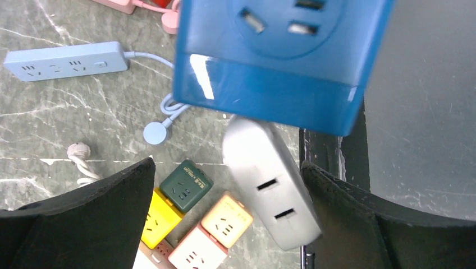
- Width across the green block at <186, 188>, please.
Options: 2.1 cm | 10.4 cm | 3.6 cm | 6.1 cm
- 6.1 cm
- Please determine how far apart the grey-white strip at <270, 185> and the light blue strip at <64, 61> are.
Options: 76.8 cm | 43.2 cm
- 43.2 cm
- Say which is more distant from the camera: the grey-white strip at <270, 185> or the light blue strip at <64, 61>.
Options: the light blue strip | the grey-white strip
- the light blue strip
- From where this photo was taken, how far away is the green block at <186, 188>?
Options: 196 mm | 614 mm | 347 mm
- 347 mm
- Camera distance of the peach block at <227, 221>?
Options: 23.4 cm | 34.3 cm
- 34.3 cm
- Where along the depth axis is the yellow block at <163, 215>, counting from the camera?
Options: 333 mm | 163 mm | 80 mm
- 333 mm
